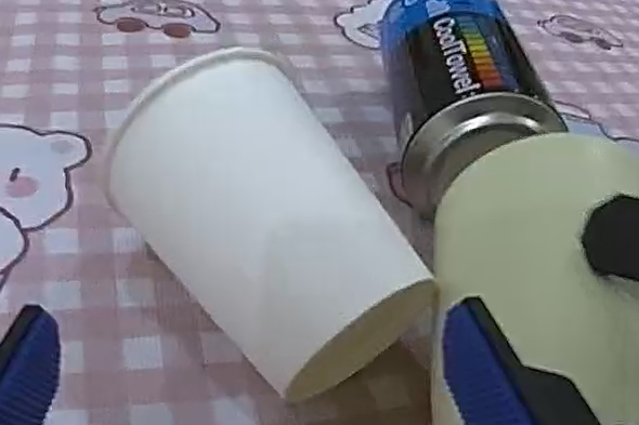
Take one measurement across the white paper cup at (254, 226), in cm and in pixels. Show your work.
Real size ≈ 5.8 cm
Opposite edges: (179, 282), (347, 159)
Size in pixels = sqrt((347 - 179)^2 + (282 - 159)^2) = 208 px
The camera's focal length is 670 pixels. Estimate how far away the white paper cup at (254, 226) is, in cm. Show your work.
Distance = focal length * real size / size in pixels = 670 * 5.8 / 208 = 18.7 cm
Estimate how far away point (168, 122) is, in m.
0.19
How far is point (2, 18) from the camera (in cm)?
34.9
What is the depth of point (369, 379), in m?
0.20
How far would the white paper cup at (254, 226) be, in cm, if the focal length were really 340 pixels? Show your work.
Distance = focal length * real size / size in pixels = 340 * 5.8 / 208 = 9.5 cm
